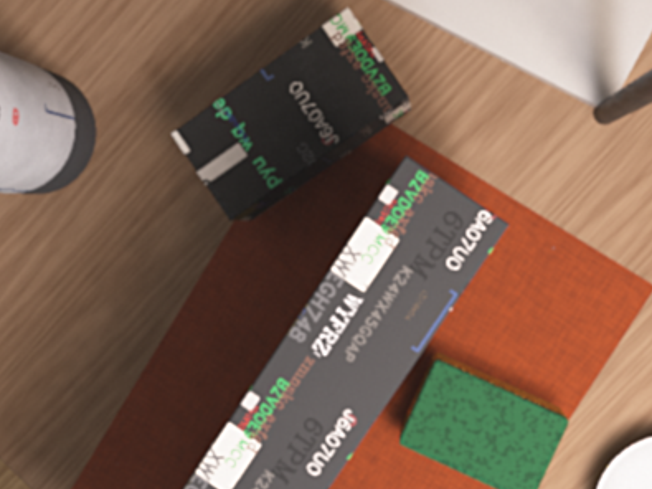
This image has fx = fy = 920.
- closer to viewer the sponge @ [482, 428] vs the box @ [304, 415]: box
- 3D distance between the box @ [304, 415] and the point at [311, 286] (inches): 8.7
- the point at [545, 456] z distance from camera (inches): 23.1
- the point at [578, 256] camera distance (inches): 24.2
